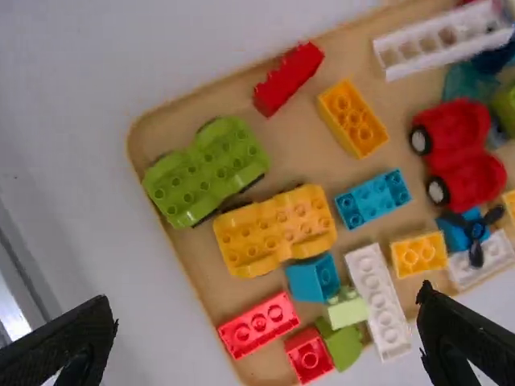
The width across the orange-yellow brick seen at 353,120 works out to 37 millimetres.
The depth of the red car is 272 millimetres.
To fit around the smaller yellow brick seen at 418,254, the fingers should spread 32 millimetres.
